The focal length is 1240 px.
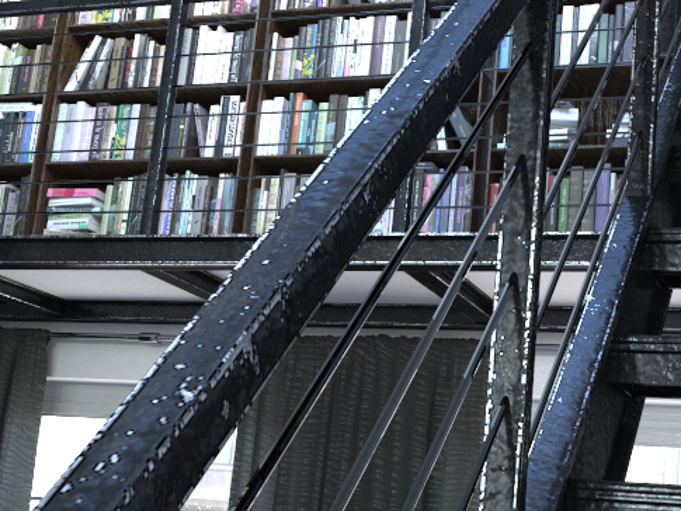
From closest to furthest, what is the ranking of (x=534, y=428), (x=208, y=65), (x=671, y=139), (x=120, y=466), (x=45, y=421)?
(x=120, y=466) → (x=534, y=428) → (x=671, y=139) → (x=208, y=65) → (x=45, y=421)

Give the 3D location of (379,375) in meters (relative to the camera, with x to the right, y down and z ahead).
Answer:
(0.14, 0.42, 4.34)

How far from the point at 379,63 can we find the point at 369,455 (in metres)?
3.85

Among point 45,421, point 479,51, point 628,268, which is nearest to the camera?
point 479,51

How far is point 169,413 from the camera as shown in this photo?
0.51m

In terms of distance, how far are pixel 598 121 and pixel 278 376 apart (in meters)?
1.47

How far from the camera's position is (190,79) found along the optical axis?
480cm

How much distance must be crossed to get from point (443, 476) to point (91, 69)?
2133mm

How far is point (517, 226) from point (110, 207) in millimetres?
3885

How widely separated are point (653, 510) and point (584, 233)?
87.3 inches

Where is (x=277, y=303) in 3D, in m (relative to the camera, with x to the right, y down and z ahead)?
(-0.03, 0.02, 0.58)

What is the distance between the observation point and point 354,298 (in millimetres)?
4399

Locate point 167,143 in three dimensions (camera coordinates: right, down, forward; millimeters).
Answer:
(-540, -350, 3960)

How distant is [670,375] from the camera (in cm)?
134

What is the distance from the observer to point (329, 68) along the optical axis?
455 cm

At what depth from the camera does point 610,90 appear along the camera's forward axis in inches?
170

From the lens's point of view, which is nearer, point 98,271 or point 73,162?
point 98,271

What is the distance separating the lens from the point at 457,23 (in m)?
0.89

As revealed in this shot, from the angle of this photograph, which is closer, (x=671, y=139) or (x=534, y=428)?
(x=534, y=428)

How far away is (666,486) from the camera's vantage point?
3.70 ft

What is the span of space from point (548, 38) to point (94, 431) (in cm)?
423

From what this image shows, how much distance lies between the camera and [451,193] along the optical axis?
4.25 m

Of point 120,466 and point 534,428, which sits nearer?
point 120,466
